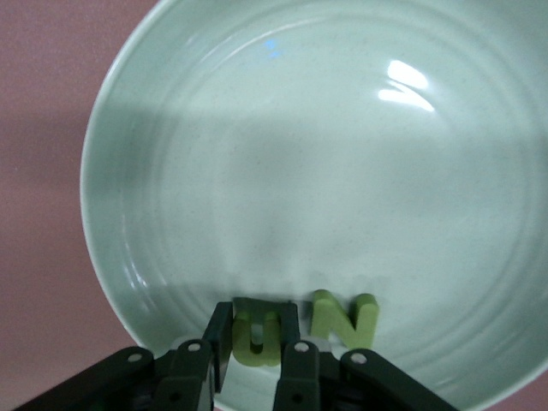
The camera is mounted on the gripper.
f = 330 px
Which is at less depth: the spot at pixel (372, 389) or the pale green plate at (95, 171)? the spot at pixel (372, 389)
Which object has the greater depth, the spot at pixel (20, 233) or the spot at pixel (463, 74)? the spot at pixel (20, 233)
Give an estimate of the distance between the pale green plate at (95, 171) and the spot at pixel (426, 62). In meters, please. 0.129 m
